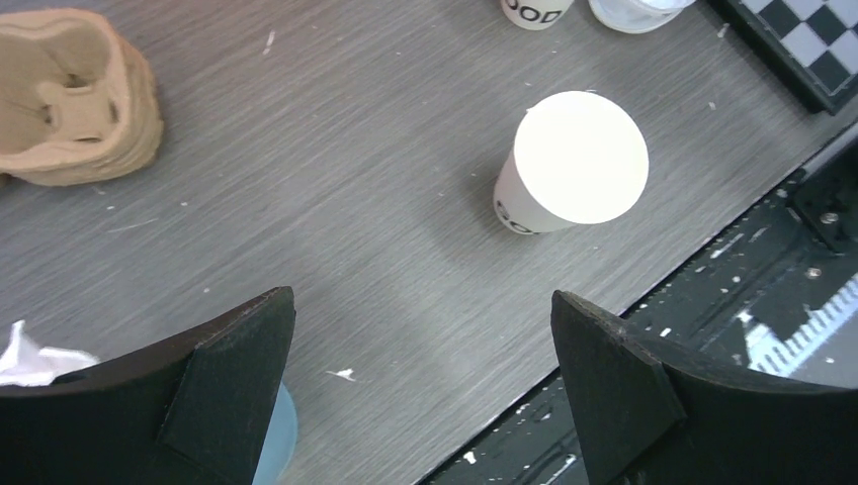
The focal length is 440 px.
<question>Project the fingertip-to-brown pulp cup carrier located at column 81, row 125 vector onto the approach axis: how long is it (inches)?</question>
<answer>7.4 inches</answer>
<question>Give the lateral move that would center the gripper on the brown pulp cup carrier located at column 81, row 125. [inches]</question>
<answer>9.9 inches left</answer>
